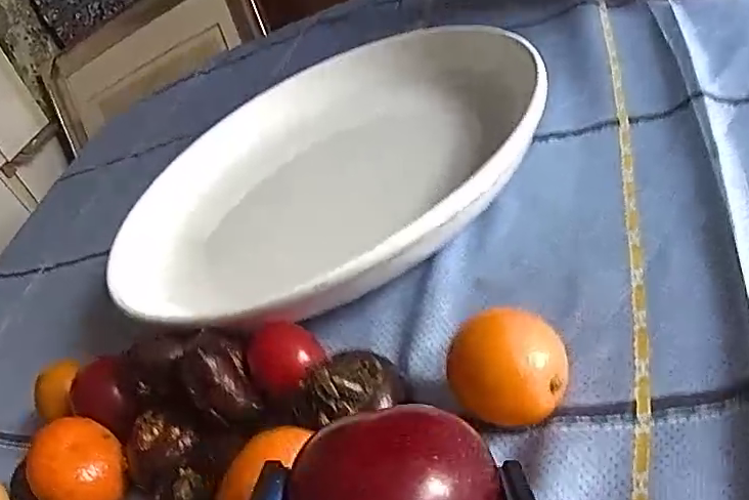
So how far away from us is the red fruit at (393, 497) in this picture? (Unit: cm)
~10.0 cm.
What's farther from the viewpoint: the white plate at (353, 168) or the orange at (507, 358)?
The white plate.
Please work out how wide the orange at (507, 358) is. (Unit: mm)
~38 mm.
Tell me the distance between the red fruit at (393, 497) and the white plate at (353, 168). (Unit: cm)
~27.8 cm.
